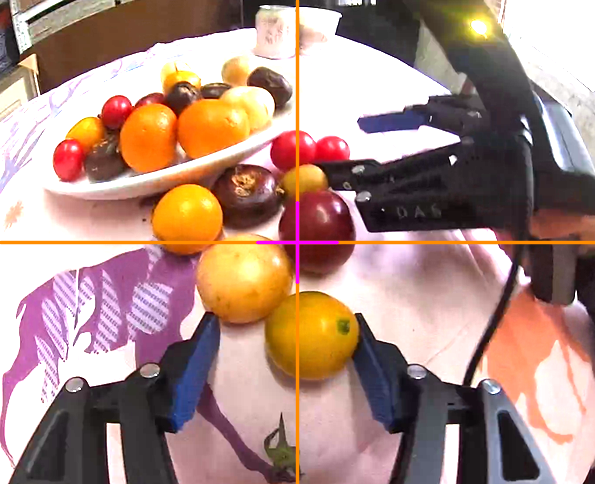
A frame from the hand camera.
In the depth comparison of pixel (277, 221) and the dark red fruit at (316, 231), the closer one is the dark red fruit at (316, 231).
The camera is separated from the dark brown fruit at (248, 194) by 14.5 centimeters.
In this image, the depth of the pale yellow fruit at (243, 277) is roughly 10.7 centimeters.
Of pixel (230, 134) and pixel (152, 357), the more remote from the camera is pixel (230, 134).
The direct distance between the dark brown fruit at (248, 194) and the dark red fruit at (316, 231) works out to 4.9 centimeters.
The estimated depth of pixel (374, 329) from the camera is 12.6 centimeters.
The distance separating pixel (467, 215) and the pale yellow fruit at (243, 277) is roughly 9.9 centimeters.
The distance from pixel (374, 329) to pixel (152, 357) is 10.9 centimeters.
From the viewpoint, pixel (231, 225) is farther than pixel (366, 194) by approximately 2.8 centimeters.
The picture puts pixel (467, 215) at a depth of 9.9 centimeters.
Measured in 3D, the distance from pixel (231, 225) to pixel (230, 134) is 5.5 centimeters.
